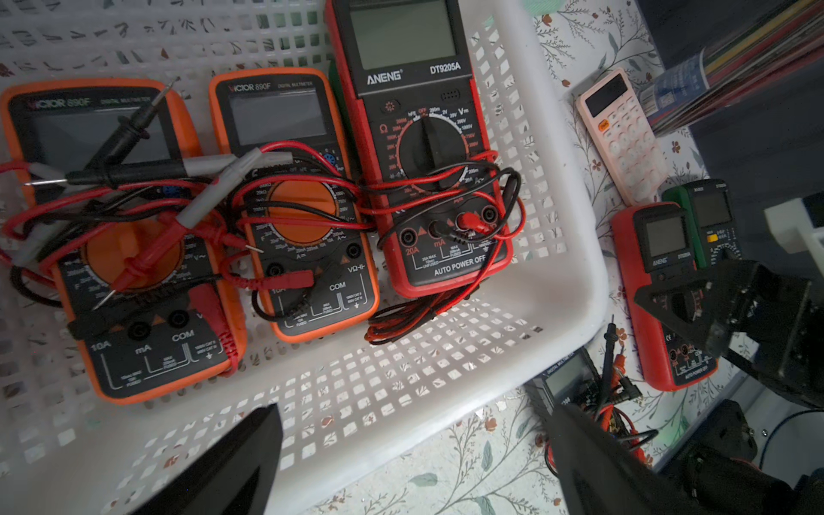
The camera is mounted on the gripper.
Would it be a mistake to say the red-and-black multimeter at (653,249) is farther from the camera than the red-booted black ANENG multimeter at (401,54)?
No
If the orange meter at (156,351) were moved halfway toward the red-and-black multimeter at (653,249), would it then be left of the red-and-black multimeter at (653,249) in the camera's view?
Yes
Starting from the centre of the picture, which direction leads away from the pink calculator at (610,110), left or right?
Left
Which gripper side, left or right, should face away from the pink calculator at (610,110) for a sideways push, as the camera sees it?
Left
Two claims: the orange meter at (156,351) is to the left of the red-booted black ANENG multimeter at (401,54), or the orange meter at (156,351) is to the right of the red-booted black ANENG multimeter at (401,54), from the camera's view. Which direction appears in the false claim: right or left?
Right
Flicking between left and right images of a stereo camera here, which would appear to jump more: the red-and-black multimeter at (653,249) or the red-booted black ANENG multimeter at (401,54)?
The red-booted black ANENG multimeter
